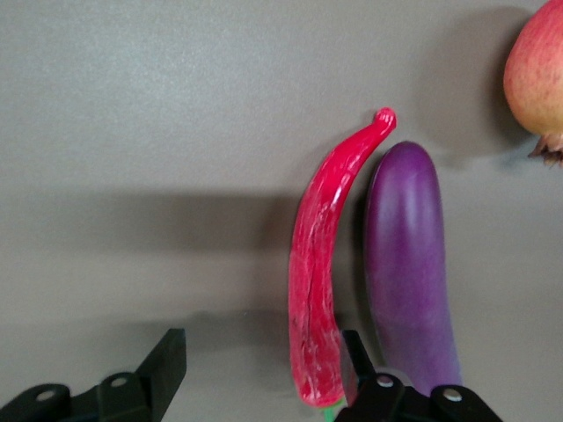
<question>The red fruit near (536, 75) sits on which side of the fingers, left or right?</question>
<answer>right</answer>
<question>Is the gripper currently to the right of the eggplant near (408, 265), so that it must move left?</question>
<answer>No.</answer>
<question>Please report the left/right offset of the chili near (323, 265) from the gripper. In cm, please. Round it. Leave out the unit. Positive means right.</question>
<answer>3</answer>
